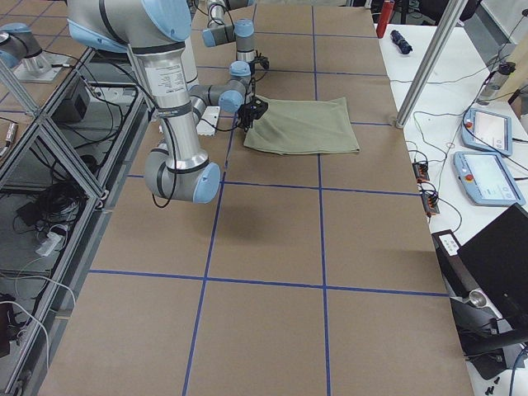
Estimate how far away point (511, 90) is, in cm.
166.4
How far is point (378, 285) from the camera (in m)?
1.009
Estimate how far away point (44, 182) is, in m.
2.103
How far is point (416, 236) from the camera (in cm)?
111.3
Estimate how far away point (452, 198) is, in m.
1.338
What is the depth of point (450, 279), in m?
1.106
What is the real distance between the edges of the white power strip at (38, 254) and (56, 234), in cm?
16.4
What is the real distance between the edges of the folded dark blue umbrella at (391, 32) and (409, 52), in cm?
24.4
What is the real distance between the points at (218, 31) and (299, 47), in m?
0.714
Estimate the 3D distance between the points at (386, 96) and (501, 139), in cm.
59.6
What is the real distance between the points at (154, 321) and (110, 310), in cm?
14.9
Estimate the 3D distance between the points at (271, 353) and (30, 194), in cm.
206.4
